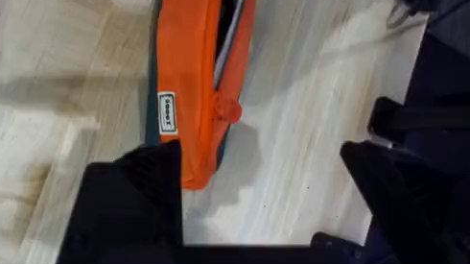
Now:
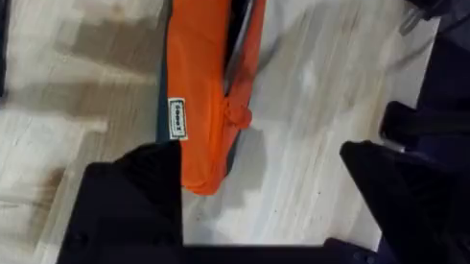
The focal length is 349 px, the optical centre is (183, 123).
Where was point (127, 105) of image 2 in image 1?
[115, 99]
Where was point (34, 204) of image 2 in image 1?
[19, 199]
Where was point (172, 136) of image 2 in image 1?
[161, 131]
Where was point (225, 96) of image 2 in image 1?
[215, 90]
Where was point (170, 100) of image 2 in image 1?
[159, 94]
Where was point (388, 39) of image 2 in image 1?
[377, 35]
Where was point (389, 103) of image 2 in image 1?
[378, 99]
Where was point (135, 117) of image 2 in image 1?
[124, 111]
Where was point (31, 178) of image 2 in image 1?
[16, 173]
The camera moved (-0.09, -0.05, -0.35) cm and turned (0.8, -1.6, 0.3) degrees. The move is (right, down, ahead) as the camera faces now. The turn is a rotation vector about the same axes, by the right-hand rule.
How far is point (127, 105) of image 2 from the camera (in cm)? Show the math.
Match in image 1: (115, 99)
Lens distortion: small
Corrected for the turn = (115, 99) rotated by (-0.8, 1.6, -0.3) degrees = (125, 104)
Disparity in x = 125 − 127 = -2 px, too small to triangulate
Depth ≈ 33.9 cm
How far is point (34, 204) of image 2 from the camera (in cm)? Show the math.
Match in image 1: (19, 199)
Lens distortion: small
Corrected for the turn = (19, 199) rotated by (-0.8, 1.6, -0.3) degrees = (31, 204)
Disparity in x = 31 − 34 = -3 px, too small to triangulate
Depth ≈ 31.7 cm
